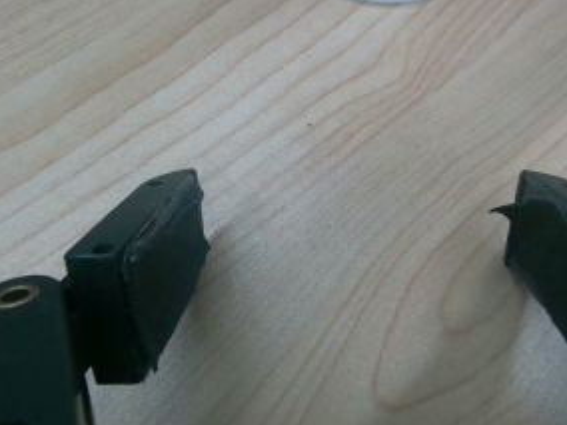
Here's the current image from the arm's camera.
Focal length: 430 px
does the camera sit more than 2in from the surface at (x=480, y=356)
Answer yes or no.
yes
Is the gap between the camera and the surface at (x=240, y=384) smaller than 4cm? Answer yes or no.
no
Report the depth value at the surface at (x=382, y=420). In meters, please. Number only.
0.088
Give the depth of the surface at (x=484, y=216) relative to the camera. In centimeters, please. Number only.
10.4
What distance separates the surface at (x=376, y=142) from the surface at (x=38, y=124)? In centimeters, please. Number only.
9.4
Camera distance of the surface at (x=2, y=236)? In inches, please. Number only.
4.4
